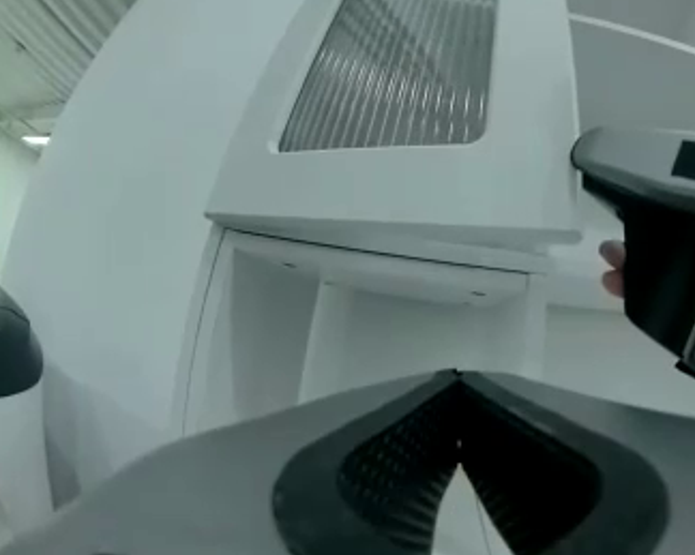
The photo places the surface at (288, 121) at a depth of 273 millimetres.
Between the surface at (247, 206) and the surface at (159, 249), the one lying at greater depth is the surface at (159, 249).
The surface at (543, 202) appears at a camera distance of 147 millimetres.
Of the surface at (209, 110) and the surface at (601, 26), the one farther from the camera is the surface at (209, 110).
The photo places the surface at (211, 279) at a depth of 301 millimetres.
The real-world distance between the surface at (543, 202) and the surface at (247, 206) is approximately 222 millimetres.
